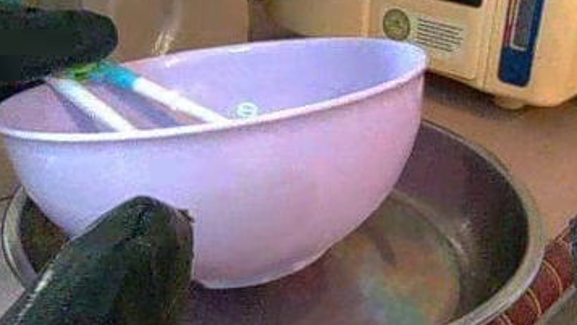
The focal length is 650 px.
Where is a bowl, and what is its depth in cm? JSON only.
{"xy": [225, 159], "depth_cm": 16.3}
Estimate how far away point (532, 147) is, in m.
0.347
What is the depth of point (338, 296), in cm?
23.0
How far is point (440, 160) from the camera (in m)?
0.279
